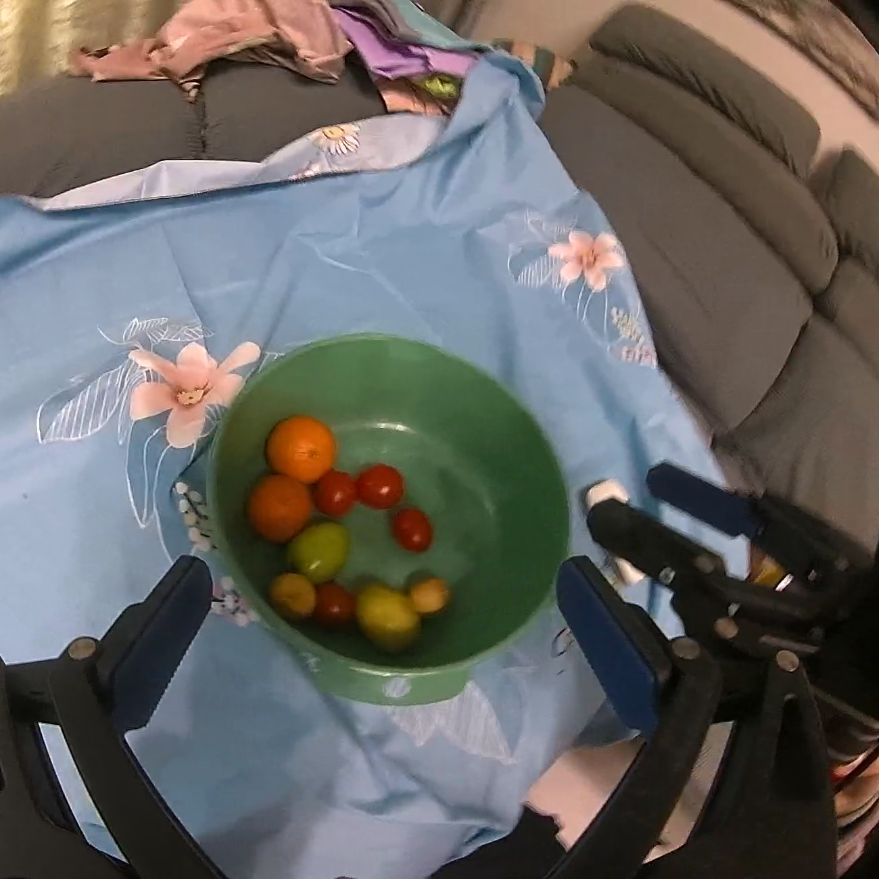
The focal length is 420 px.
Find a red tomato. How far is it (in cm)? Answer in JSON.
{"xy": [378, 483], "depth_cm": 26.8}
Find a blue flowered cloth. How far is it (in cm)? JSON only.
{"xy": [44, 364], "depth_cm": 25.2}
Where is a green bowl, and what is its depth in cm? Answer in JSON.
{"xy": [472, 456], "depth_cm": 30.1}
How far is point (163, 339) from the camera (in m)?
0.286
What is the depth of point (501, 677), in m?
0.238
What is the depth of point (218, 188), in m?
0.406
